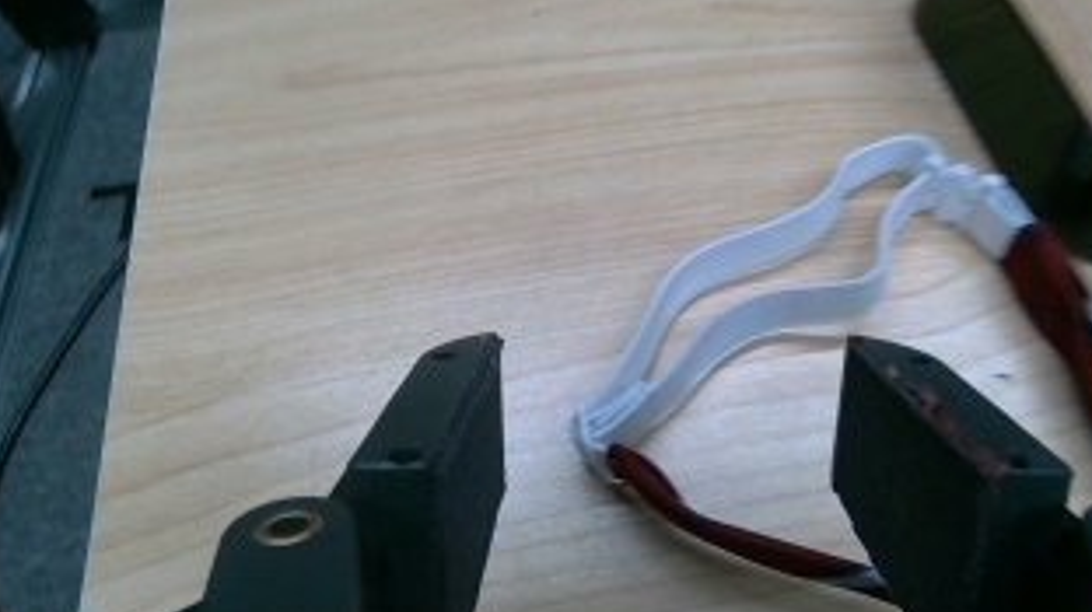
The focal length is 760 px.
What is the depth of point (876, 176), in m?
0.18
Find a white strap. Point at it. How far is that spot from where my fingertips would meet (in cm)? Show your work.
Where the fingertips would meet: at (664, 404), depth ≈ 11.4 cm
White strap: at (967, 197), depth ≈ 16.3 cm
Forward = object depth - fingertip depth = 16.3 - 11.4 = 4.9 cm
Right of the fingertips ≈ 7.0 cm
Down from the fingertips ≈ -4.1 cm
Distance = sqrt(forward^2 + right^2 + down^2) = sqrt(4.9^2 + 7.0^2 + (-4.1)^2) = 9.5 cm
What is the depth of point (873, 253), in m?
0.17
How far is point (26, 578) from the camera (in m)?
0.77
